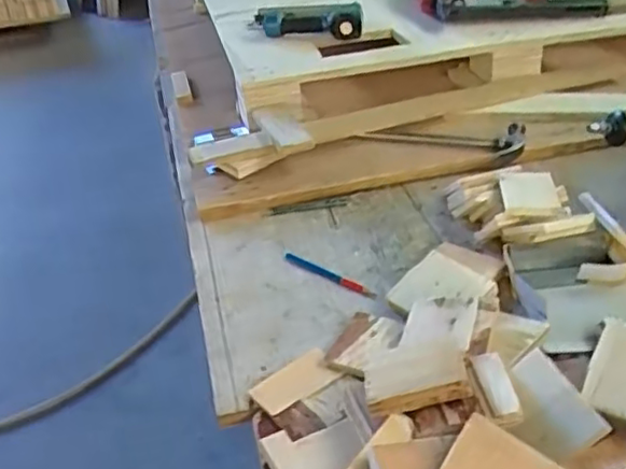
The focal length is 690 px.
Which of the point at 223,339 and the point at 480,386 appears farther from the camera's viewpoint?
the point at 223,339

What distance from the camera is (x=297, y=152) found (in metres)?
0.99

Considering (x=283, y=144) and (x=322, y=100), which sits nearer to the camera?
(x=283, y=144)

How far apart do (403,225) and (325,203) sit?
118mm

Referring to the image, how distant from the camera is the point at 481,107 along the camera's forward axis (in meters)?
1.08

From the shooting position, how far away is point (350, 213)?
0.93 m

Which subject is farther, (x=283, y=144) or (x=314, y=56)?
(x=314, y=56)

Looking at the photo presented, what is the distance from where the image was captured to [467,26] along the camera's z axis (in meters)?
1.18

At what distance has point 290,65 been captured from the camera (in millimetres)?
1110

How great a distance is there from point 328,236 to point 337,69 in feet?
1.08

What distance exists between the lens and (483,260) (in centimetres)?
78.6

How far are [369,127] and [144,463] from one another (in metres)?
0.81

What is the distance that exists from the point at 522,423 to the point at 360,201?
452 mm

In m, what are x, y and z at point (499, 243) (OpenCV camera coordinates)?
(0.227, 0.011, 0.839)

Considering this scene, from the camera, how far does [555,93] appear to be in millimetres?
1100

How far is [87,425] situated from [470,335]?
3.469ft

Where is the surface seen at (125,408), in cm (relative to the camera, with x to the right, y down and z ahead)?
(-39.8, 37.0, 147.5)

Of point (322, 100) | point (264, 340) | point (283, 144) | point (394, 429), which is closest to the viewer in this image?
point (394, 429)

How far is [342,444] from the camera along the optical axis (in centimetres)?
59.4

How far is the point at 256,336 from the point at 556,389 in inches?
12.37

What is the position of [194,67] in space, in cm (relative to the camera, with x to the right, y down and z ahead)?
(-22.8, -32.3, 134.5)

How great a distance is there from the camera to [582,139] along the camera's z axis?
3.437 feet

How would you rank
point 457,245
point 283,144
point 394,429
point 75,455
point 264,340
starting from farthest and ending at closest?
point 75,455
point 283,144
point 457,245
point 264,340
point 394,429
